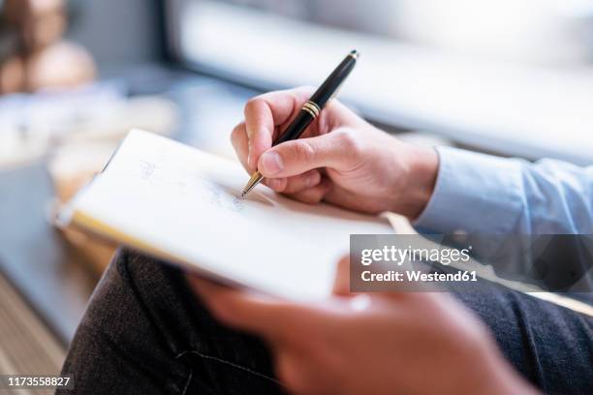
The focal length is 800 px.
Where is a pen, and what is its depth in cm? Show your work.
Position in the image: (311, 109)
Edge pixels: (241, 197), (358, 53)
Size in the image = √((358 − 241)² + (197 − 53)²) = 186 px
True size ≈ 11.5 cm
Depth = focal length × true size ÷ size in the image = 800 × 11.5 ÷ 186 = 49.5 cm
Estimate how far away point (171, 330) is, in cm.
42.6
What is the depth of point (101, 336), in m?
0.42
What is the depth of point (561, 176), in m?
0.54
